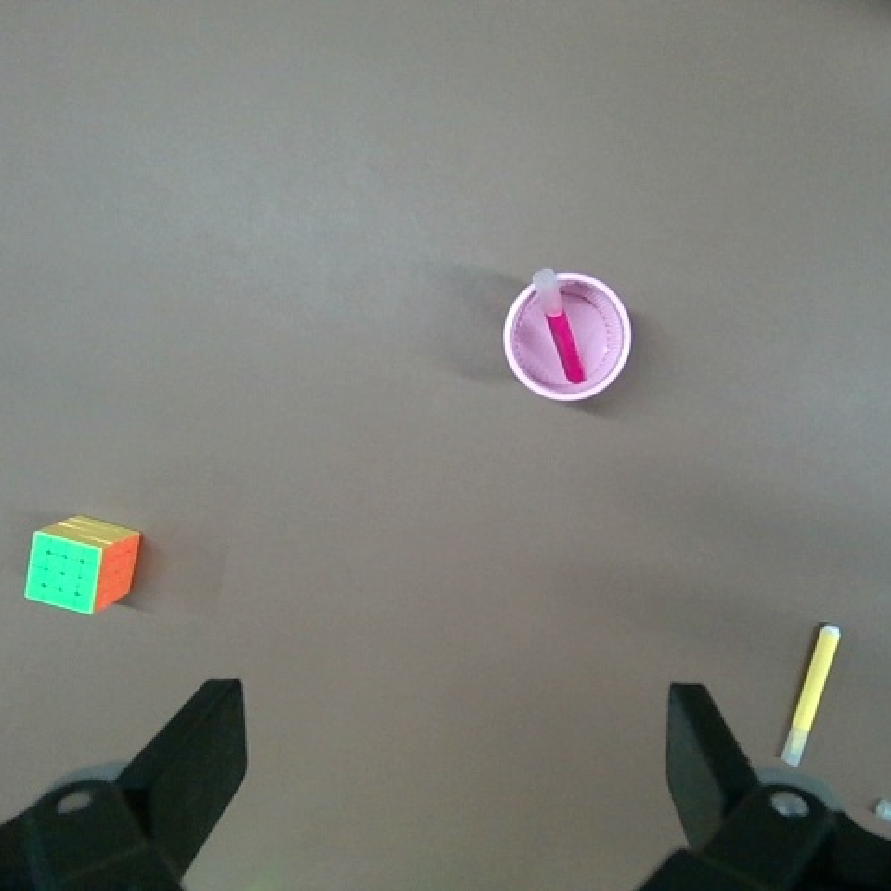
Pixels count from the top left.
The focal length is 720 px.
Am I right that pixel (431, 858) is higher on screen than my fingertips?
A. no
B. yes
A
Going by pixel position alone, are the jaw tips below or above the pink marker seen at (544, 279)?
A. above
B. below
B
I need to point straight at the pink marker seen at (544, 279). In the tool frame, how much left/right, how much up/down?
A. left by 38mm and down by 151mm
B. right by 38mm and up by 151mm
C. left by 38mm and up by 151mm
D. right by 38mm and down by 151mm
B
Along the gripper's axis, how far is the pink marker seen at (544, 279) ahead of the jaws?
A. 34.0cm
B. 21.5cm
A
